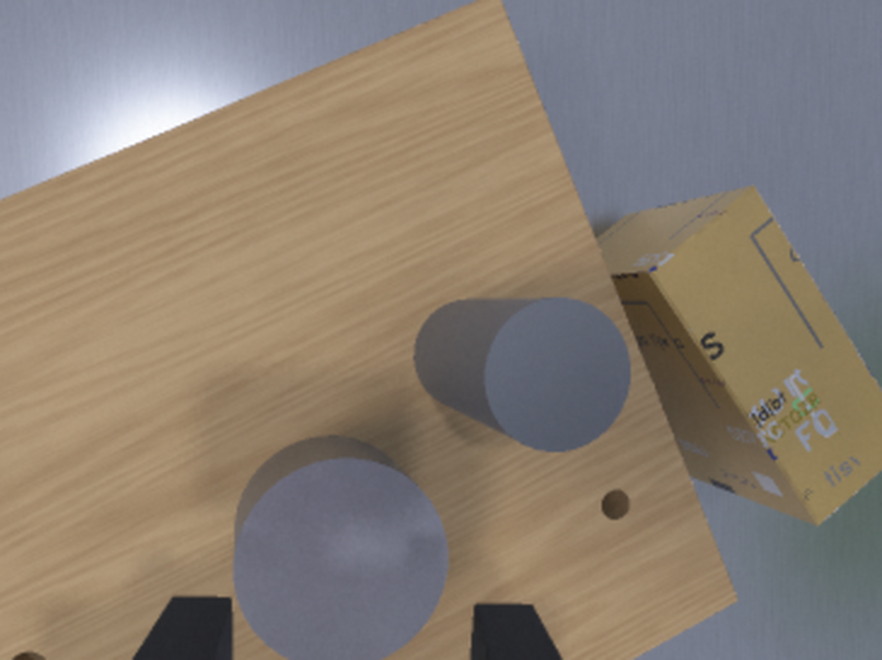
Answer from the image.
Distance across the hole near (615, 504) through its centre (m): 0.007
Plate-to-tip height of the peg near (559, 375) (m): 0.051
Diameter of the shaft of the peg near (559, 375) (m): 0.025
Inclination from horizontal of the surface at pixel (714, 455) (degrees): 90
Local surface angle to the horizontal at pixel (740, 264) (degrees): 0
